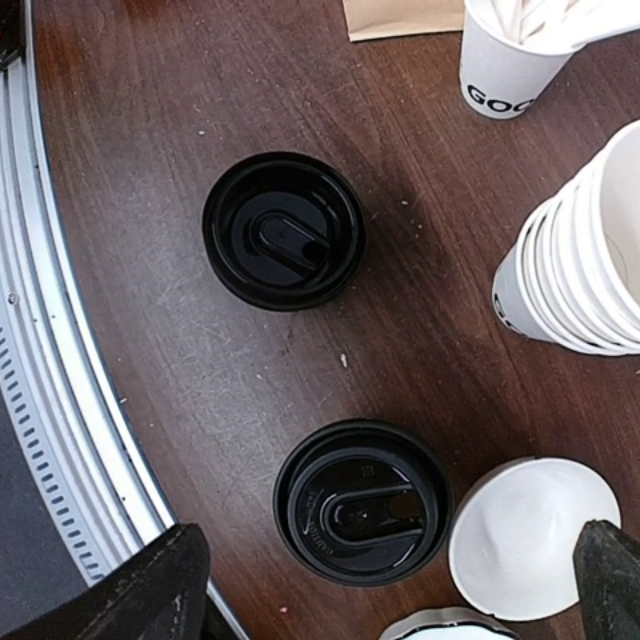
<question>In the image from the wrist camera, what shift lines the gripper up on the paper bag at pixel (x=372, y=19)?</question>
<answer>1.3 centimetres to the left, 18.8 centimetres up.</answer>
<question>Would the hand remain short of the paper bag following a 50 centimetres forward move along its axis? (Y/N)</question>
<answer>N.</answer>
